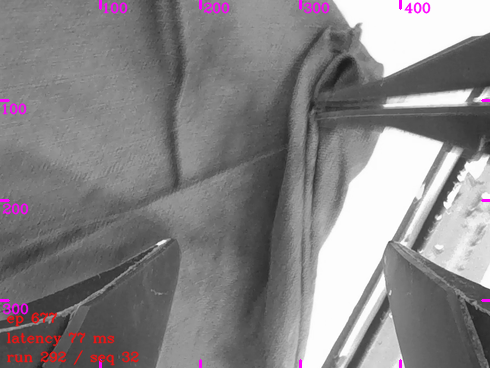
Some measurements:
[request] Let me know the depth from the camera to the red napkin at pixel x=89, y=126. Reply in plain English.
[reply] The red napkin at pixel x=89, y=126 has a depth from the camera of 13.1 centimeters.
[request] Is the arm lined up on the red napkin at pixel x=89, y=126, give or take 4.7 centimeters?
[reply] no
